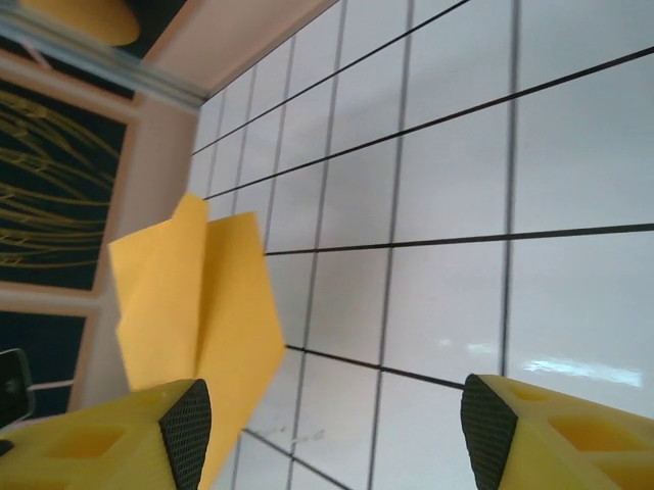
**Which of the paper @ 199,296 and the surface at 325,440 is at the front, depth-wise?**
the paper @ 199,296

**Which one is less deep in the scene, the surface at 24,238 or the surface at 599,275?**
the surface at 599,275

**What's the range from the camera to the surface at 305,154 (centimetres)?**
~46.3 cm

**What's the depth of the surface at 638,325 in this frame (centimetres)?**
~20.3 cm

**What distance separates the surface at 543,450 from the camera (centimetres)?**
~6.0 cm

